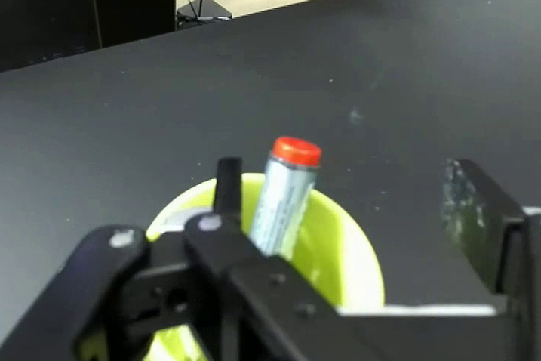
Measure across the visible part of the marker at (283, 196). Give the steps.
Actual span ≈ 1.7 cm
Opposite edges: (260, 190), (306, 203)
Span in pixels = √((306 − 260)² + (203 − 190)²) = 48 px
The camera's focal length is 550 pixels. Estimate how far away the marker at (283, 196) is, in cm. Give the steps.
Depth = focal length × actual span / span in pixels = 550 × 1.7 / 48 = 19.5 cm
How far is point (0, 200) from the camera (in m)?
0.30
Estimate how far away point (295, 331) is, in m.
0.08
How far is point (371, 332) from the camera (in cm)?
8.8
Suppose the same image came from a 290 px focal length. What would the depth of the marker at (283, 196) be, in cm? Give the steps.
Depth = focal length × actual span / span in pixels = 290 × 1.7 / 48 = 10.3 cm
